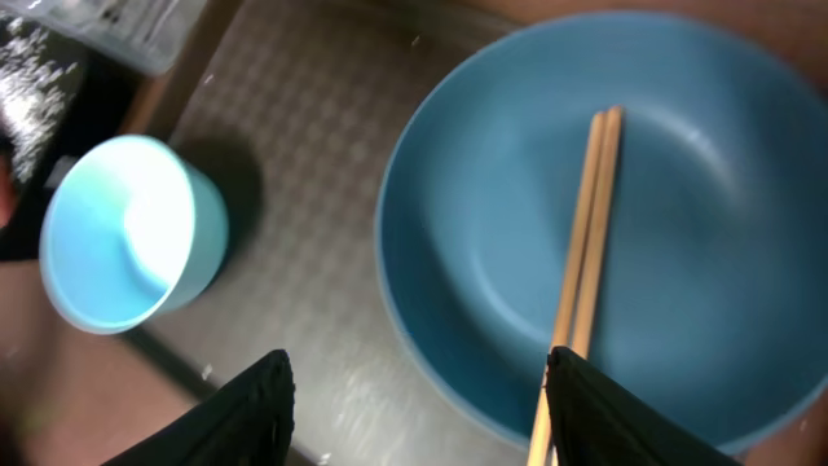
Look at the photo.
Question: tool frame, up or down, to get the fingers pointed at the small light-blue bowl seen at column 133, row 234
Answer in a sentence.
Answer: The gripper should go down.

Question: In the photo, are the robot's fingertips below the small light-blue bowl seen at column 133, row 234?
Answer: Yes.

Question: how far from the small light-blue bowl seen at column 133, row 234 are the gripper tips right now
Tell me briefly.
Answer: Estimated at 11.7 inches.

